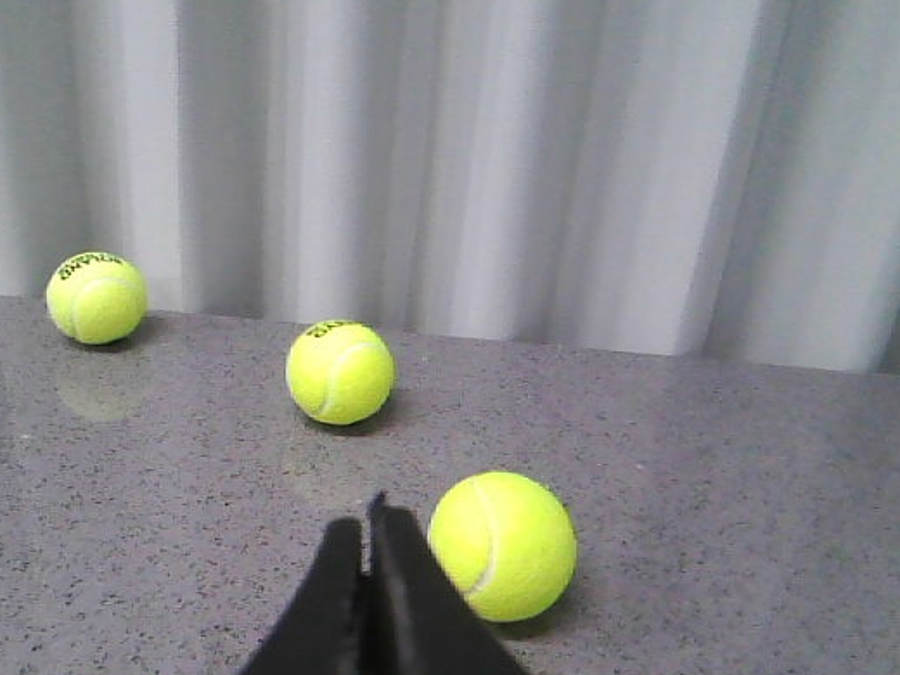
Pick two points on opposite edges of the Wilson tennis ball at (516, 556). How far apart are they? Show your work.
Actual span ≈ 6.6 cm
Edges: (463, 481), (551, 605)
Span in pixels = sqrt((551 - 463)^2 + (605 - 481)^2) = 152 px
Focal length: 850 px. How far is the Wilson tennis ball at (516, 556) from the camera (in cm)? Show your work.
Distance from the camera = focal length * actual span / span in pixels = 850 * 6.6 / 152 = 36.9 cm
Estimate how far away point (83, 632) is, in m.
0.377
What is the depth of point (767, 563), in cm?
44.9
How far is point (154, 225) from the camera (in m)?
0.678
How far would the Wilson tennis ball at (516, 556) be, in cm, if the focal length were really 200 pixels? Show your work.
Distance from the camera = focal length * actual span / span in pixels = 200 * 6.6 / 152 = 8.7 cm
